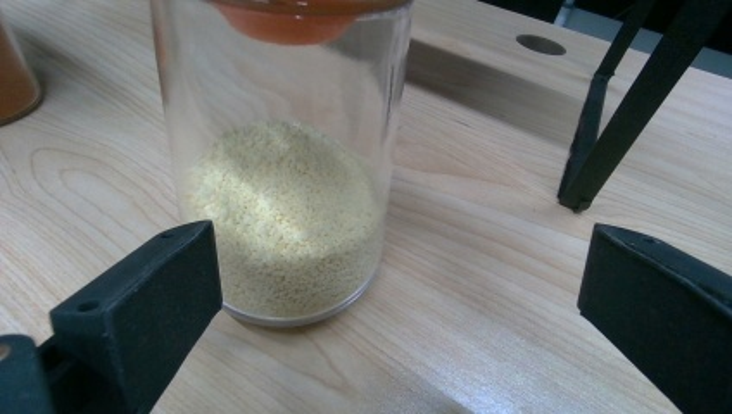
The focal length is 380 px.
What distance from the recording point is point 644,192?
0.24 metres

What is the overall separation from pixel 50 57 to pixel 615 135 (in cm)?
34.7

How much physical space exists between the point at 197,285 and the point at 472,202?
16.4cm

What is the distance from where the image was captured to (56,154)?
0.19m

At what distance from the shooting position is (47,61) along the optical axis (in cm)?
24.8

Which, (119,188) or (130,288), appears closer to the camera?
(130,288)

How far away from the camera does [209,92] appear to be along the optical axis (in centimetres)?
9.1

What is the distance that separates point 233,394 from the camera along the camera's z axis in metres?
0.13

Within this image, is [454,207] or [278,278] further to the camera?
[454,207]

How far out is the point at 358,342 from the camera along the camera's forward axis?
0.15 meters

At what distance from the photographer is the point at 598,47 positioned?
0.42m

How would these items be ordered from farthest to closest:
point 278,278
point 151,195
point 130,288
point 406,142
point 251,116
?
point 406,142 > point 151,195 > point 278,278 > point 251,116 > point 130,288

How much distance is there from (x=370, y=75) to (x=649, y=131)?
31.0cm

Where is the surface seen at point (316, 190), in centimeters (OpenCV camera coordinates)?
(-1.4, -0.5, 10.8)

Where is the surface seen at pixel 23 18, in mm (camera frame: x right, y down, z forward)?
(-257, -143, 281)

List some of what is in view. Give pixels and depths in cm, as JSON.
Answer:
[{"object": "grain jar", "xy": [285, 173], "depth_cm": 10.3}]

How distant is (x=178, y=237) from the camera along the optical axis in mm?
80

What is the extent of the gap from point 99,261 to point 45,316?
26 millimetres
